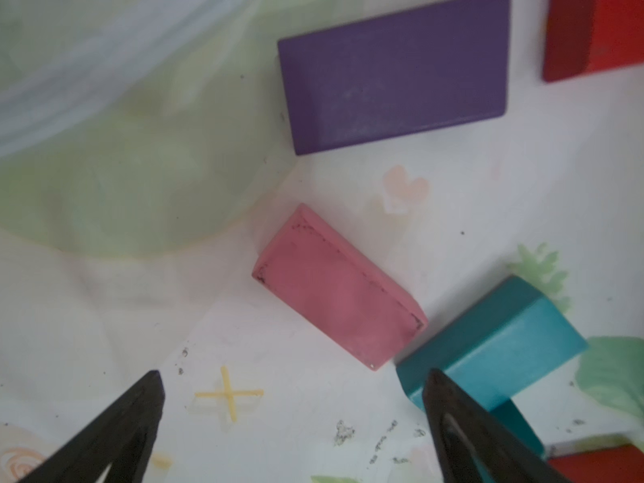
the spot at (367, 141) depth (from camera) = 8.2 cm
distance between the spot at (367, 141) and the spot at (126, 379) = 15.0 cm
the spot at (203, 231)-the spot at (147, 368) closer to camera = the spot at (203, 231)
measured depth of the spot at (113, 197) = 9.8 cm
camera depth of the spot at (44, 334) = 11.7 cm
